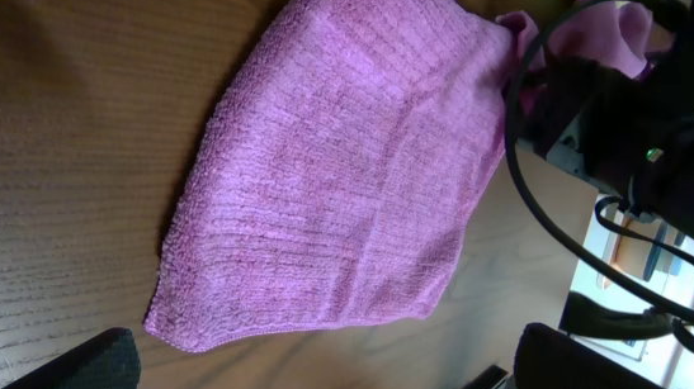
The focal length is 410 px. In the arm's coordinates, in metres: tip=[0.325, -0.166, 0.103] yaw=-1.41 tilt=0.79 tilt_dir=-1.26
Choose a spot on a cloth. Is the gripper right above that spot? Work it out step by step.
Cloth: pixel (350, 153)
Spot straight below the gripper: (123, 213)
Error right in the image ~ 0.129 m
Error up in the image ~ 0.006 m
Image right, in the arm's axes = (cos(yaw), sin(yaw)) = (cos(-1.41), sin(-1.41)) = (0.160, -0.987)
Image up, in the arm's axes = (-sin(yaw), cos(yaw)) = (0.987, 0.160)
Move = error right * image right + error up * image up = 0.129 * (0.160, -0.987) + 0.006 * (0.987, 0.160) = (0.027, -0.126) m
New position = tip + move = (0.325, -0.166) + (0.027, -0.126) = (0.352, -0.292) m
Distance to move = sqrt(0.027**2 + (-0.126)**2) = 0.129 m
Lined up (within 0.02 m)? 0.129 >= 0.02, so no
